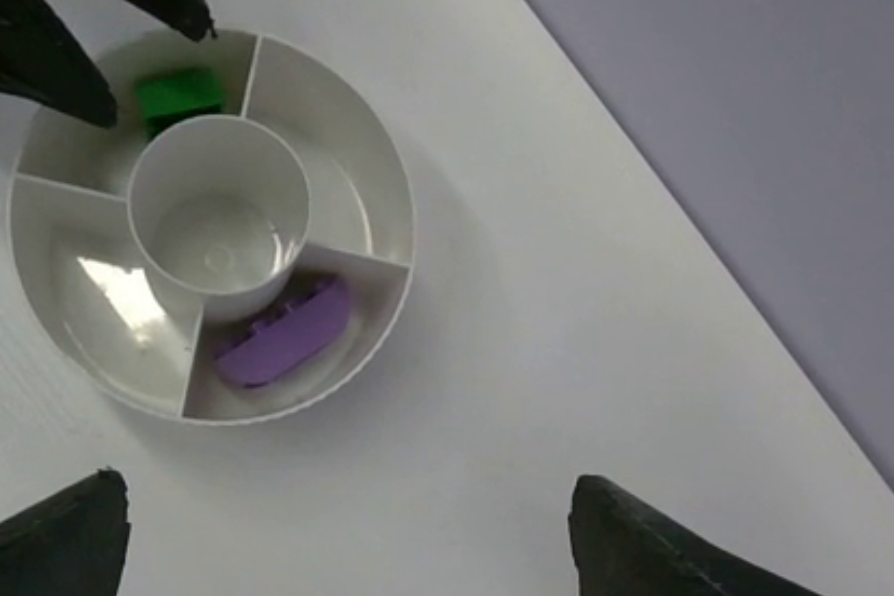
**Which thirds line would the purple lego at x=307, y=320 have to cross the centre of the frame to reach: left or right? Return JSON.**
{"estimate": "right"}

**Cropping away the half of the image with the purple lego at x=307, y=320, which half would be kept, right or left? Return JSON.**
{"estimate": "right"}

